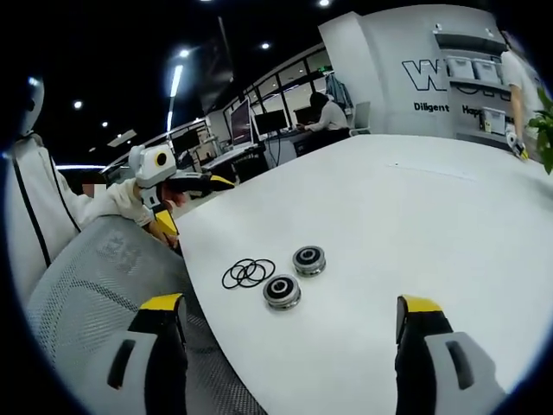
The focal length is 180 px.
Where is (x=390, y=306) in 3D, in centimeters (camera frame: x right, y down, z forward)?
(10.7, 9.5, 14.7)

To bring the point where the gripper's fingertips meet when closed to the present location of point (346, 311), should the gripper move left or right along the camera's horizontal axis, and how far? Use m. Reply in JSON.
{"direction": "right", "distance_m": 0.060}

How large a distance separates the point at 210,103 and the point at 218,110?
14.793ft

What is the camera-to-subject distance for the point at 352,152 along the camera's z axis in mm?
702

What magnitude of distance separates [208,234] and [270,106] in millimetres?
4661

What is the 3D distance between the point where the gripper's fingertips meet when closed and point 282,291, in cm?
6.5

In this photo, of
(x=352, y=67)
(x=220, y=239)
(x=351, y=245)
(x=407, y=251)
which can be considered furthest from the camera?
(x=352, y=67)

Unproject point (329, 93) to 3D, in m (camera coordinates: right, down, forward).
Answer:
(0.606, -1.609, 2.050)

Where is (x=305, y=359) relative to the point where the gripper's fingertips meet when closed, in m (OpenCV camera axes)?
(0.015, 0.072, 0.002)

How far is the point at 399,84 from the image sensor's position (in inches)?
62.44

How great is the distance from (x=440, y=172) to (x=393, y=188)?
0.600ft

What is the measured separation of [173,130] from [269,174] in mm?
5313

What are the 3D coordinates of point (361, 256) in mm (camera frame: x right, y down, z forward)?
(101, 57, 222)

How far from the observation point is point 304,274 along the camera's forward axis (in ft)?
0.728

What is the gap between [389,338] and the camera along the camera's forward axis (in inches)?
4.61

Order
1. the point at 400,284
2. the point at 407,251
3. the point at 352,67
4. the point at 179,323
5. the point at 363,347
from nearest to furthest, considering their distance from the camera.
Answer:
the point at 179,323 < the point at 363,347 < the point at 400,284 < the point at 407,251 < the point at 352,67

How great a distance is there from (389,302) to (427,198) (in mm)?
245

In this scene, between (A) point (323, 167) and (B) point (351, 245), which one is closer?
(B) point (351, 245)

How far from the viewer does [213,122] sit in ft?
14.611

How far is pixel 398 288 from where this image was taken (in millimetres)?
160

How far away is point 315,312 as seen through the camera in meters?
0.172

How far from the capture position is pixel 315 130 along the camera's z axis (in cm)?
205.2

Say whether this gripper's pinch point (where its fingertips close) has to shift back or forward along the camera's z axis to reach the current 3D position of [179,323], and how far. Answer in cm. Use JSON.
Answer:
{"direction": "back", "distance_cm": 5.5}

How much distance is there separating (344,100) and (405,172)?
7.124ft

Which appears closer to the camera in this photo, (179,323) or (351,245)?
(179,323)

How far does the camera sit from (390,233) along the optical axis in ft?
0.784

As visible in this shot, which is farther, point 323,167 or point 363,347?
point 323,167
